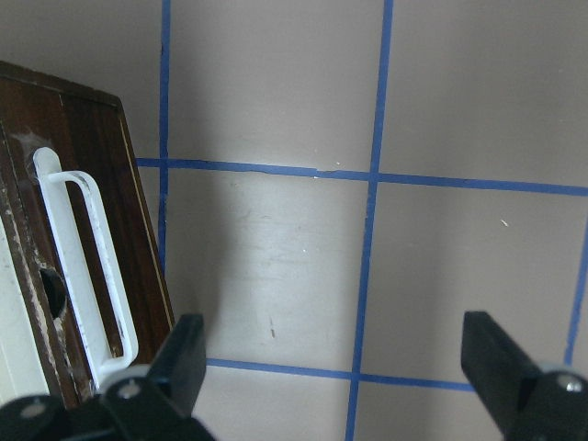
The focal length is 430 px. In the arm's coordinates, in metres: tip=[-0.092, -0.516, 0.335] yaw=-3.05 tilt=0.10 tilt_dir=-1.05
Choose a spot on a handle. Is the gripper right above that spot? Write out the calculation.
Handle: at (51, 178)
Going straight down, the gripper lands at: (331, 219)
Error right in the image ≈ -0.213 m
Error up in the image ≈ 0.053 m
Image right, in the arm's axes = (cos(yaw), sin(yaw)) = (cos(-3.05), sin(-3.05)) = (-0.996, -0.091)
Image up, in the arm's axes = (-sin(yaw), cos(yaw)) = (0.091, -0.996)
Move = error right · image right + error up · image up = -0.213 · (-0.996, -0.091) + 0.053 · (0.091, -0.996) = (0.217, -0.033) m
Goal = tip + move = (-0.092, -0.516) + (0.217, -0.033) = (0.125, -0.549) m
Distance to move = √(0.217² + (-0.033)²) = 0.219 m
Lined up (within 0.02 m)? 0.219 ≥ 0.02, so no
